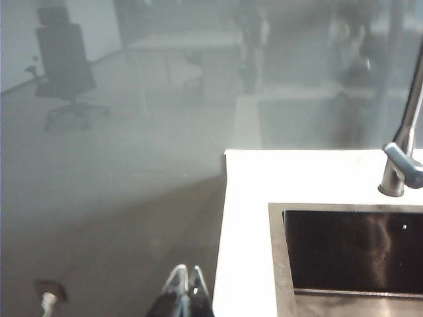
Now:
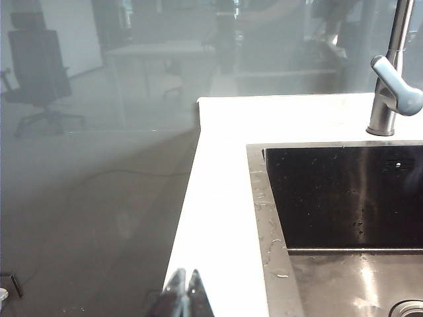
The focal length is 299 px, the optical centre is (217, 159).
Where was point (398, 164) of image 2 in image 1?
[405, 226]
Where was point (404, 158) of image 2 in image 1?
[409, 221]
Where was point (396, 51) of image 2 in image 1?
[408, 127]
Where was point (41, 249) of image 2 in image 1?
[86, 266]
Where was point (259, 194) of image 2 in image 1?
[279, 271]
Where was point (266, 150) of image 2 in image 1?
[285, 212]
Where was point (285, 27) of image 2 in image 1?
[306, 92]
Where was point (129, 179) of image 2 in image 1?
[163, 213]
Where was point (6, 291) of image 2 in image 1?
[55, 297]
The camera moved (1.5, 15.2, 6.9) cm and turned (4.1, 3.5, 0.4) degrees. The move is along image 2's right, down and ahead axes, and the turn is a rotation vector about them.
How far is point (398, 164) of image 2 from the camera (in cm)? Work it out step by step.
Same point in image 1: (405, 226)
Lens distortion: small
With the camera's turn undone = (405, 226) rotated by (-4.1, -3.5, -0.4) degrees = (384, 245)
Shift in y = 245 - 164 = 81 px
Pixels from centre = 245 - 159 = 86 px
Depth = (focal length × move down - pixels from centre × move ahead) / shift = (299 × 15.2 - 86 × 6.9) / 81 = (4544.8 - 593.4) / 81 = 3951.4 / 81 = 48.8 cm
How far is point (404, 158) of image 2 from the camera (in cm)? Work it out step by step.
Same point in image 1: (409, 221)
Lens distortion: small
With the camera's turn undone = (409, 221) rotated by (-4.1, -3.5, -0.4) degrees = (388, 240)
Shift in y = 240 - 158 = 82 px
Pixels from centre = 240 - 159 = 81 px
Depth = (focal length × move down - pixels from centre × move ahead) / shift = (299 × 15.2 - 81 × 6.9) / 82 = (4544.8 - 558.9) / 82 = 3985.9 / 82 = 48.6 cm
